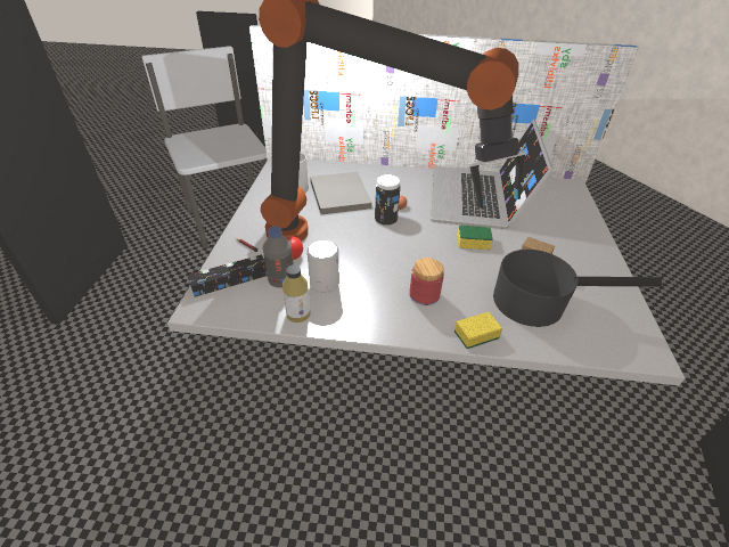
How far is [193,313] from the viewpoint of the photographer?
3.335 ft

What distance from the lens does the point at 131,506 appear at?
1.363 m

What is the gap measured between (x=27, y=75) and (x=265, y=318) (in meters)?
1.466

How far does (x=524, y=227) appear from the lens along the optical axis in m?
1.307

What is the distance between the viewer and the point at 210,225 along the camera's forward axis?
2495 mm

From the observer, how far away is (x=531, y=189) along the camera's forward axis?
1221mm

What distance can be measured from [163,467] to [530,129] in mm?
1620

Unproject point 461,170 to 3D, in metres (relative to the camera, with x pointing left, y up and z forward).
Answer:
(-0.341, 0.360, 1.540)

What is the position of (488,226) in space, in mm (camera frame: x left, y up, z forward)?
(-364, 139, 1297)

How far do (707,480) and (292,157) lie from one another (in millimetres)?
1678

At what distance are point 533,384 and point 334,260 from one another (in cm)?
112.3

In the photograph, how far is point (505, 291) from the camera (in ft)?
3.294

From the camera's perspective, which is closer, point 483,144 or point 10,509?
point 483,144

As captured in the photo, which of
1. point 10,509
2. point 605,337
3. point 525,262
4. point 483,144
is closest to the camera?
point 483,144

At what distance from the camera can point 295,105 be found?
97.6 centimetres

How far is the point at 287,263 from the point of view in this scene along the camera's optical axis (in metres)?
1.052

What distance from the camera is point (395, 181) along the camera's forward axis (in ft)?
4.025

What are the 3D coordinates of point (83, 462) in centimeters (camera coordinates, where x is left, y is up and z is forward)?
(93.3, -62.7, 146.4)

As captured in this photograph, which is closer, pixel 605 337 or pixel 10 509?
pixel 605 337

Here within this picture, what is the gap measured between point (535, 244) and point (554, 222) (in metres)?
0.255

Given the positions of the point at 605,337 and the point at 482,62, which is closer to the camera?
the point at 482,62

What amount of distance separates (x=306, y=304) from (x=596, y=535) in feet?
3.773

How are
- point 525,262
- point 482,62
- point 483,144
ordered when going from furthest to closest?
point 525,262 > point 483,144 > point 482,62
